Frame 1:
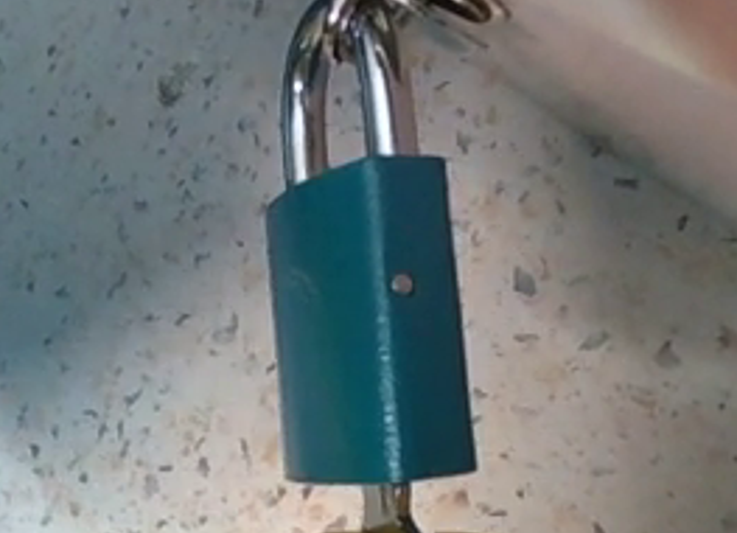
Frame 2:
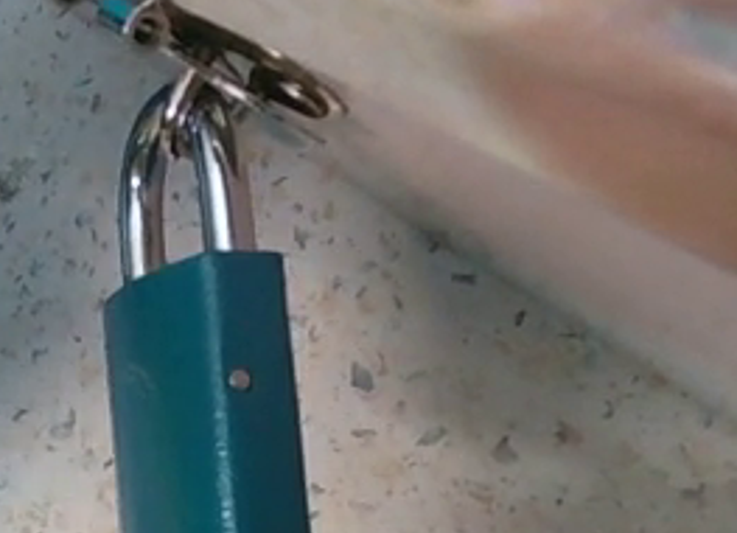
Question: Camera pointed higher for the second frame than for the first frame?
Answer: yes

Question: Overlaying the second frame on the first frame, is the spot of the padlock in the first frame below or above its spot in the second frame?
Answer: above

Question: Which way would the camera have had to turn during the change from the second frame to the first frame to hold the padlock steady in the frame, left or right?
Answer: right

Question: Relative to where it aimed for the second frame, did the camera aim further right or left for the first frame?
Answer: left

